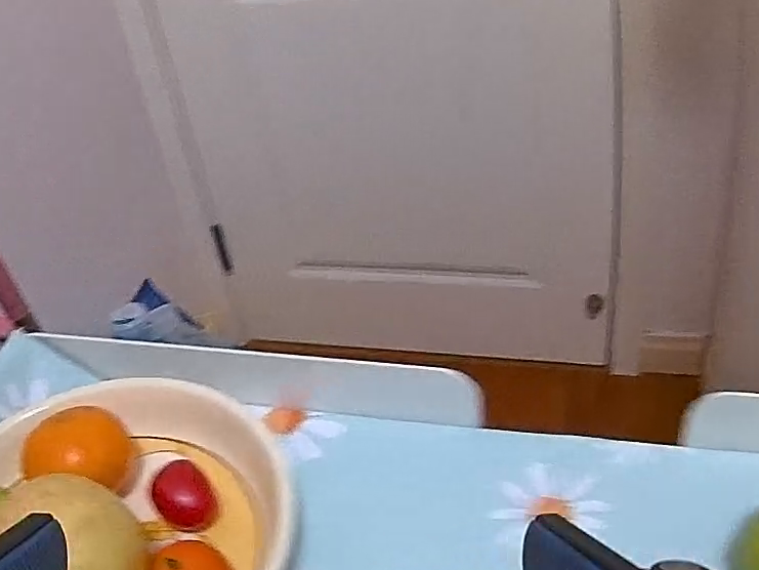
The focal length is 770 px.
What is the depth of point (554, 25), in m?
1.019
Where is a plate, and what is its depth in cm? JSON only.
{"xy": [275, 523], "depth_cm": 32.1}
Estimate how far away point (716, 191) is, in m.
1.089
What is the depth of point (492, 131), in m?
1.176
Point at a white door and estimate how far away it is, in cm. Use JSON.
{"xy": [382, 19], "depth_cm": 111.4}
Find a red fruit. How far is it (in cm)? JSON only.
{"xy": [182, 495], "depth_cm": 34.7}
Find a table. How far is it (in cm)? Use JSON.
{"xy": [433, 511], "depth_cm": 34.5}
